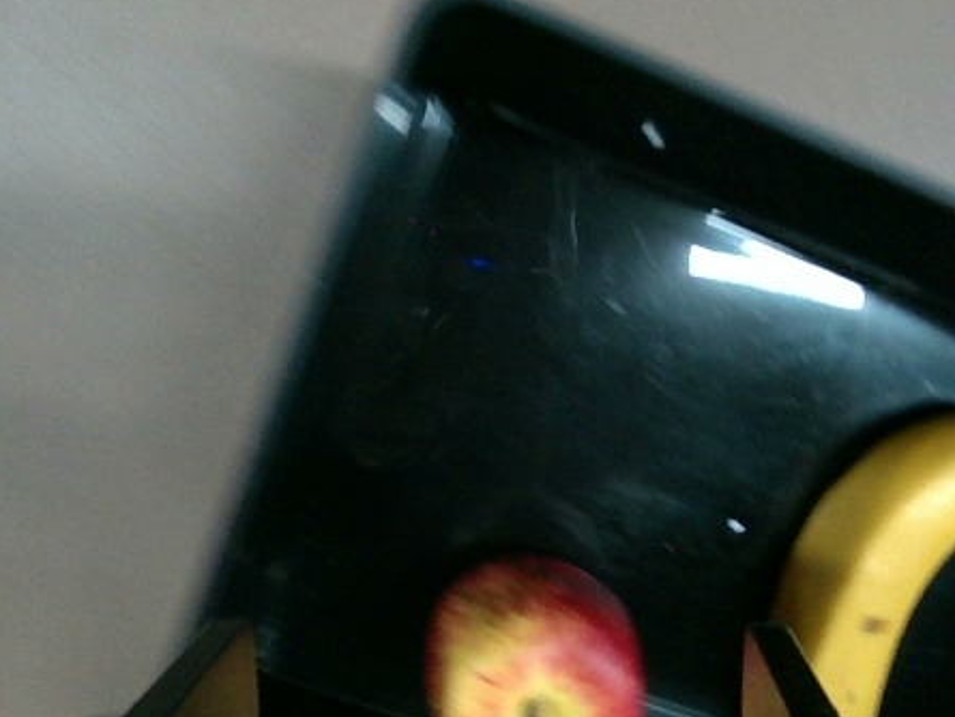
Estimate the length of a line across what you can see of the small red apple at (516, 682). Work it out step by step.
Real size: about 6.5 cm
Edge pixels: (428, 682), (642, 682)
Size in pixels = 642 - 428 = 214 px
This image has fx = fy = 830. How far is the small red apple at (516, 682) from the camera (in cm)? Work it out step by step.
Depth = focal length * real size / size in pixels = 830 * 6.5 / 214 = 25.2 cm
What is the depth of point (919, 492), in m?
0.275
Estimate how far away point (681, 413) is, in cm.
30.2
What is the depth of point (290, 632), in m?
0.302
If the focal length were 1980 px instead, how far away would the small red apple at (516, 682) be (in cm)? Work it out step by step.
Depth = focal length * real size / size in pixels = 1980 * 6.5 / 214 = 60.1 cm
